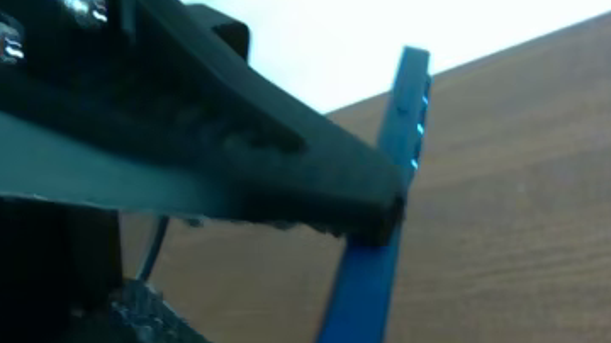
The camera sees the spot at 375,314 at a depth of 7 centimeters.
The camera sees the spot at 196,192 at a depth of 8 centimeters.
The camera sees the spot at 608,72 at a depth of 44 centimeters.
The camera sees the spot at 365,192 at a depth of 8 centimeters.
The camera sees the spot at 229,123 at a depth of 9 centimeters.
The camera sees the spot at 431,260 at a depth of 41 centimeters.
